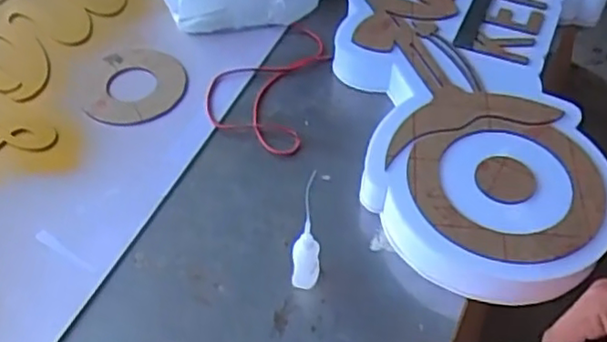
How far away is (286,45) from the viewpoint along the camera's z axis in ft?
3.543

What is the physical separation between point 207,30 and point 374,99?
293 mm

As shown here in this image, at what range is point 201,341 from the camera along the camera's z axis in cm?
73.6

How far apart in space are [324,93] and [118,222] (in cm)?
36.4

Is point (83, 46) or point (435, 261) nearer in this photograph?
point (435, 261)

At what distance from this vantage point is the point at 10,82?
3.281ft

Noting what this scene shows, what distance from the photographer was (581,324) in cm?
47.2

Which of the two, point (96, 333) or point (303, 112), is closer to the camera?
point (96, 333)

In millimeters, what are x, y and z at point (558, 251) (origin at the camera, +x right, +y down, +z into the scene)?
(289, 91, 750)

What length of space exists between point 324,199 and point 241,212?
10.9cm

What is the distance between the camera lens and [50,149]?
92.5 cm

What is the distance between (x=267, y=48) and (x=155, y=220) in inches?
14.54

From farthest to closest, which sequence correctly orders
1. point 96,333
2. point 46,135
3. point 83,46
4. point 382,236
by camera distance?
point 83,46 > point 46,135 > point 382,236 > point 96,333

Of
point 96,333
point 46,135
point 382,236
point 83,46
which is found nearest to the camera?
point 96,333

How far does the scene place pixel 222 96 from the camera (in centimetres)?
97.9

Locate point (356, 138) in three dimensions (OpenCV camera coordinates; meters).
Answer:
(0.077, -0.047, 0.950)

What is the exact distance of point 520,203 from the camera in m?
0.793

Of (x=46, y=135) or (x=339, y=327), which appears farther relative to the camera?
(x=46, y=135)

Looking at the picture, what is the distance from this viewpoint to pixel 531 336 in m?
0.784

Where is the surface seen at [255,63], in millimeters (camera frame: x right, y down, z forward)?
(-76, -171, 1053)

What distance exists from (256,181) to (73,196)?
9.52 inches

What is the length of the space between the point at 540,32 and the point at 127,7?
0.670 metres

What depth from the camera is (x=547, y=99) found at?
2.977ft
